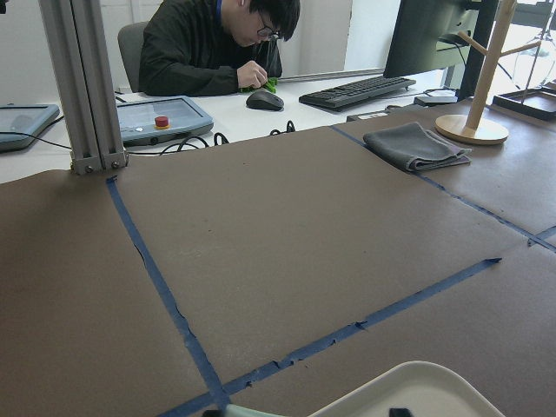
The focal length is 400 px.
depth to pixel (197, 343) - 316 mm
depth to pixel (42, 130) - 911 mm
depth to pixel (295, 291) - 373 mm
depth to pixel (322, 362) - 307 mm
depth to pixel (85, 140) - 514 mm
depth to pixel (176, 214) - 472 mm
